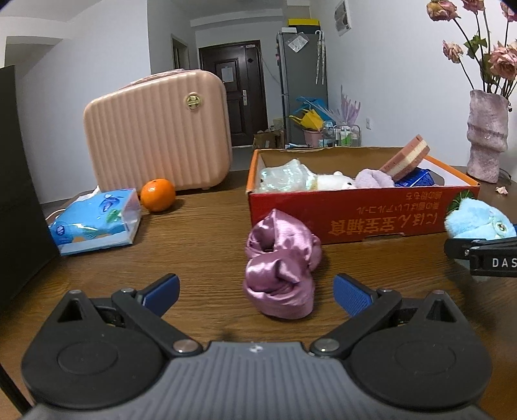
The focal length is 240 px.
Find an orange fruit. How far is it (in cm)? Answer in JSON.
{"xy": [158, 194], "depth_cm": 38.3}
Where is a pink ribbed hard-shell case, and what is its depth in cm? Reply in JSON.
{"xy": [158, 129], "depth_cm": 40.0}
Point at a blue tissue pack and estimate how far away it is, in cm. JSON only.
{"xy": [97, 223], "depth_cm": 28.2}
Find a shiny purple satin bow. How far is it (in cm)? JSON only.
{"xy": [281, 268], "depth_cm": 16.8}
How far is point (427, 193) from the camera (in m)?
0.23
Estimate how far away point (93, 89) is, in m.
2.10
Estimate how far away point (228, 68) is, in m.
3.95
